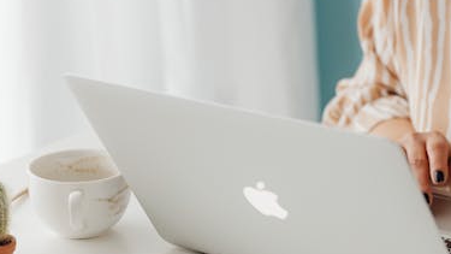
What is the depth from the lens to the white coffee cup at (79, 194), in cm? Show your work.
Edges: (28, 192), (130, 192)
Physical size parallel to the image plane ≈ 11.0 cm
Size in the image = 130 - 28 = 102 px
Focal length ≈ 1160 px
Distance = focal length · physical size / size in the image = 1160 · 11.0 / 102 = 125.1 cm
